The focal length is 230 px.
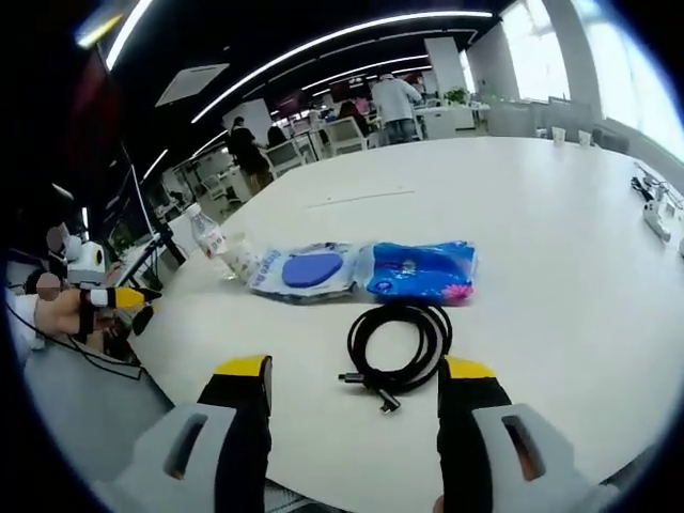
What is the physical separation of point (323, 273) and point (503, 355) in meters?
0.265

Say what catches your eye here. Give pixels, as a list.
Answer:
- coiled black cable (399, 344)

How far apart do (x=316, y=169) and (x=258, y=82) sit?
4.983m

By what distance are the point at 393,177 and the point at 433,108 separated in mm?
2992

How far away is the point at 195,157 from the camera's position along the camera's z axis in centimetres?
404.1

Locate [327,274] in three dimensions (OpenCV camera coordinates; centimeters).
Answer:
(-3.7, 2.1, 33.3)

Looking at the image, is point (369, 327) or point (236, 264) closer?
point (369, 327)

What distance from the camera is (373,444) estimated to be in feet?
0.483

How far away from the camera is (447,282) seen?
252 mm

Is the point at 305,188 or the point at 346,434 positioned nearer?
the point at 346,434

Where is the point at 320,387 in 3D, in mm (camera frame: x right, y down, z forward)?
(-34, 133, 207)

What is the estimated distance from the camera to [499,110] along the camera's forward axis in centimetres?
136.9

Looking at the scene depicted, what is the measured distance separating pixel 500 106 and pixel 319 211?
2.066 m

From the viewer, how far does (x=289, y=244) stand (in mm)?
472

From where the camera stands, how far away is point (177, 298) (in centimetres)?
45.1

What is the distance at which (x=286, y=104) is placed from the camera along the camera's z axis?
2.910 metres

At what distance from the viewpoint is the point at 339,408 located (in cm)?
18.3

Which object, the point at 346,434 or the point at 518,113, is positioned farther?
the point at 518,113
